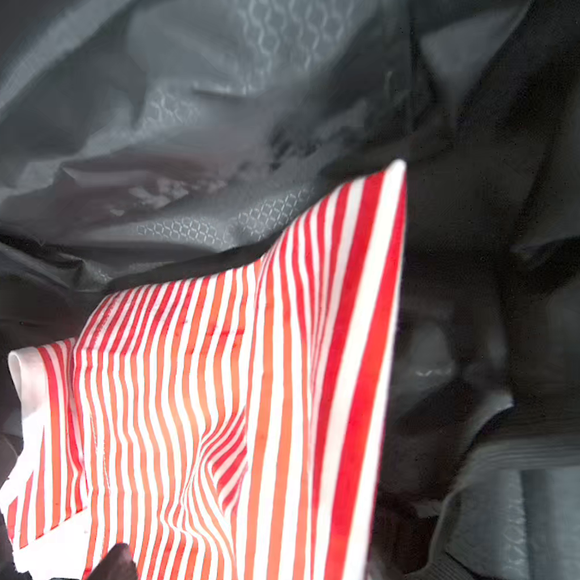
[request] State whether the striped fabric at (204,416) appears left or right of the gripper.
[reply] Left.
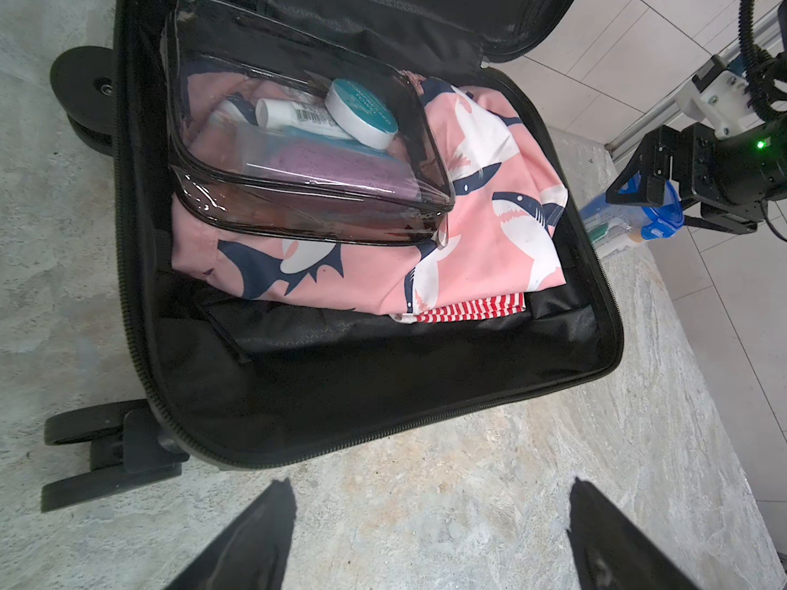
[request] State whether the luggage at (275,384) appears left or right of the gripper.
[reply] Left.
